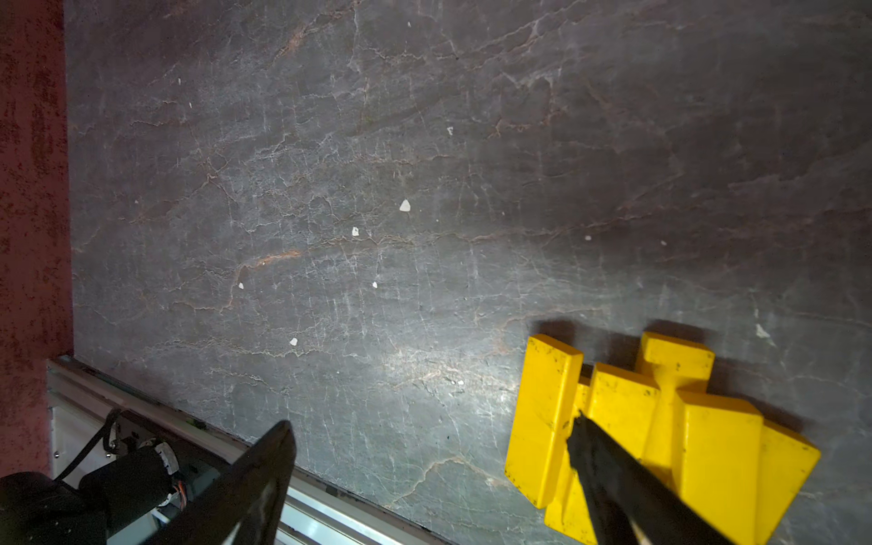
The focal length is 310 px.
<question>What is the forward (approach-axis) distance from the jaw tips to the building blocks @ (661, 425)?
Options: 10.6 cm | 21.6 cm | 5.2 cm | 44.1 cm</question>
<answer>5.2 cm</answer>
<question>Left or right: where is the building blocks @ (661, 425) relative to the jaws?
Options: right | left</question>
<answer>right</answer>
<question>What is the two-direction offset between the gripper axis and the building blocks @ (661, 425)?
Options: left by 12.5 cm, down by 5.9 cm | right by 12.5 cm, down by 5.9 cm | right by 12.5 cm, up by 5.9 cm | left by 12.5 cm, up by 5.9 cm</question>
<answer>right by 12.5 cm, down by 5.9 cm</answer>
